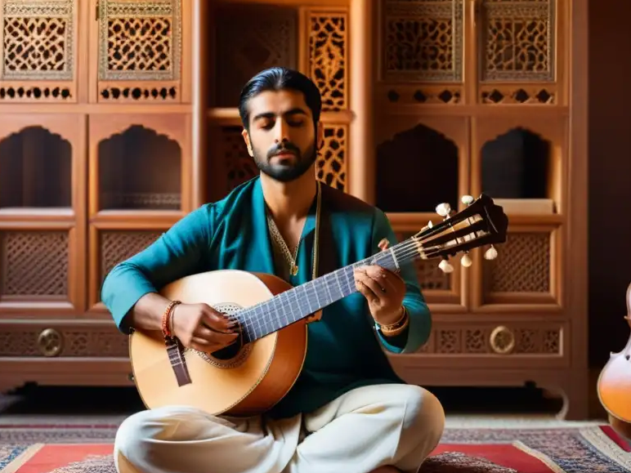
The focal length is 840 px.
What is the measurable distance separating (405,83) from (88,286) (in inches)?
65.1

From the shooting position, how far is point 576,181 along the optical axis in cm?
373

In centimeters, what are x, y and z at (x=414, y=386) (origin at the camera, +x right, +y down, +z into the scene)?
(27, 41, 232)

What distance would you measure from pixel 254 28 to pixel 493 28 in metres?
1.12

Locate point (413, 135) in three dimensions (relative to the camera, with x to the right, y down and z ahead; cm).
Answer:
(51, -53, 443)

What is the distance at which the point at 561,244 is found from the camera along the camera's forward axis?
3.72m

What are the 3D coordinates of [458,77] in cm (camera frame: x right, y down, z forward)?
(63, -70, 375)

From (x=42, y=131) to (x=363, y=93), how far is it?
173 cm

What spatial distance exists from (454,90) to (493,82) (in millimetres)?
175

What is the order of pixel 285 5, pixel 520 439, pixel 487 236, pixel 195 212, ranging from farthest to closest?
pixel 285 5 → pixel 520 439 → pixel 195 212 → pixel 487 236

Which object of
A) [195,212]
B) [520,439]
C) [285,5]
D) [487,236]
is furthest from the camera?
[285,5]

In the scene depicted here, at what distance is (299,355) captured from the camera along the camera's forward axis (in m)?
2.32

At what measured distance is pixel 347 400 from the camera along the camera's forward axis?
94.0 inches

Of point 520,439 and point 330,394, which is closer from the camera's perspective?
point 330,394

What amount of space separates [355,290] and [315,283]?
112 mm

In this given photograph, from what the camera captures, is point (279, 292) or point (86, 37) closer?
point (279, 292)

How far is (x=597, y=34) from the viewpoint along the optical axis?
15.1 feet

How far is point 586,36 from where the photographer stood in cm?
373

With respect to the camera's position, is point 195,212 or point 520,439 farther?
point 520,439

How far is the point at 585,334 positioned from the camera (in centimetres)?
371

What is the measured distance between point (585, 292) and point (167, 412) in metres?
2.18

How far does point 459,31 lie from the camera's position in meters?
3.76

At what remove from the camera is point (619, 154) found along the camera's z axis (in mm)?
4606
